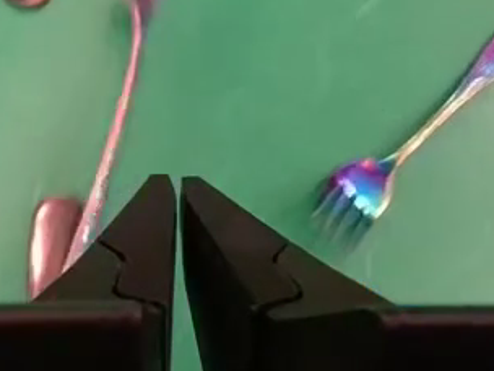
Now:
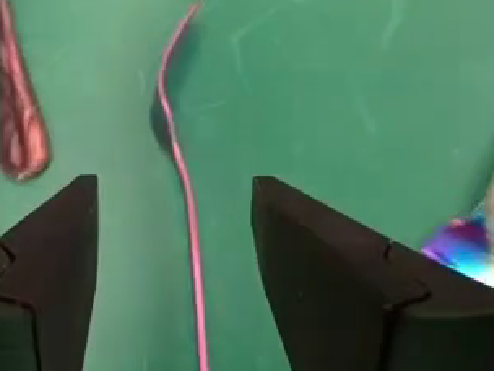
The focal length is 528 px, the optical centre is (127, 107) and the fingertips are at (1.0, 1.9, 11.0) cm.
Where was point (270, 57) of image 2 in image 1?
out of view
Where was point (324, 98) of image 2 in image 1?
[293, 37]
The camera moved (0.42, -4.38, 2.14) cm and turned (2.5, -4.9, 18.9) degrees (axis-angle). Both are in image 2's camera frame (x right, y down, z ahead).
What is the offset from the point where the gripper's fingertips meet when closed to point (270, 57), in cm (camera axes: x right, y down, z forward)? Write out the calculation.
Match in image 1: out of view, so can't triangulate
Depth by eye ~ 21.5 cm
Right of the camera = (x - centre x) * depth / focal length = (270 - 127) * 21.5 / 528 = 5.8 cm
Down from the camera = (y - centre y) * depth / focal length = (57 - 107) * 21.5 / 528 = -2.0 cm
Offset = (right, down, depth) - fingertips = (5.8, -2.0, 21.5) - (1.0, 1.9, 11.0) = (4.8, -3.9, 10.5) cm
Would closing now pinch that exact spot? no
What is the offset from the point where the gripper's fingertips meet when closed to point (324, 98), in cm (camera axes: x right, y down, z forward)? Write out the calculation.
Match in image 1: (293, 37)
Lens distortion: small
With the camera's turn undone = (293, 37) rotated by (-2.5, 4.9, -18.9) degrees = (313, 0)
Shift in y = 0 - 98 = -98 px
Pixels from centre = 0 - 107 = -107 px
Depth = (focal length * move down - pixels from centre * move ahead) / shift = (528 * (-4.38) - (-107) * 2.14) / (-98) = (-2312.64 - (-228.98)) / (-98) = -2083.66 / (-98) = 21.3 cm
Right of the camera = (x - centre x) * depth / focal length = (324 - 127) * 21.3 / 528 = 7.9 cm
Down from the camera = (y - centre y) * depth / focal length = (98 - 107) * 21.3 / 528 = -0.4 cm
Offset = (right, down, depth) - fingertips = (7.9, -0.4, 21.3) - (1.0, 1.9, 11.0) = (6.9, -2.3, 10.3) cm
Would closing now pinch that exact spot? no
